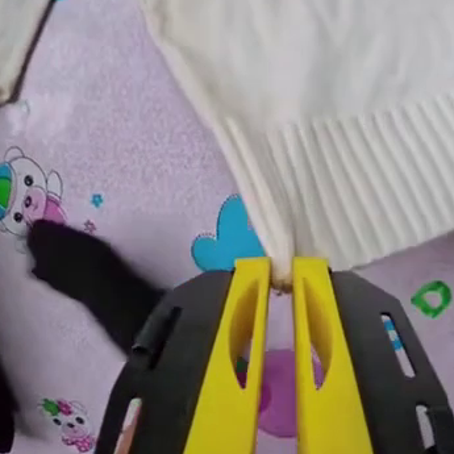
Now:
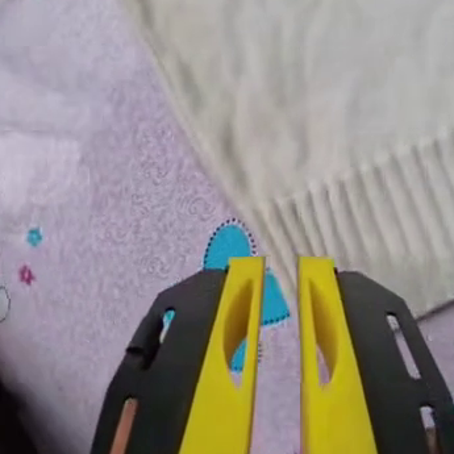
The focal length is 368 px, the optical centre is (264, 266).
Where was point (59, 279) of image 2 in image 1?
[118, 230]
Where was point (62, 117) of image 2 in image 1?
[117, 115]
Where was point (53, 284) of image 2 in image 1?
[113, 233]
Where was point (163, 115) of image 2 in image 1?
[192, 120]
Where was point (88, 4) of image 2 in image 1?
[132, 28]
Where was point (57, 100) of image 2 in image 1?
[112, 102]
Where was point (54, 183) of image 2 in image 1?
[112, 162]
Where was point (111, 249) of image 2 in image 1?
[155, 209]
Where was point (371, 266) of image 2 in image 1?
[326, 227]
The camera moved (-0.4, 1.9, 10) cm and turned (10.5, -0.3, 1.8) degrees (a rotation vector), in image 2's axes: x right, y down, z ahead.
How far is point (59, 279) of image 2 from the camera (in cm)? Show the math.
Match in image 1: (118, 230)
Lens distortion: too large to triangulate
Depth ≈ 19.6 cm
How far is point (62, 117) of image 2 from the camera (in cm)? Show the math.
Match in image 1: (117, 115)
Lens distortion: too large to triangulate
Depth ≈ 18.0 cm
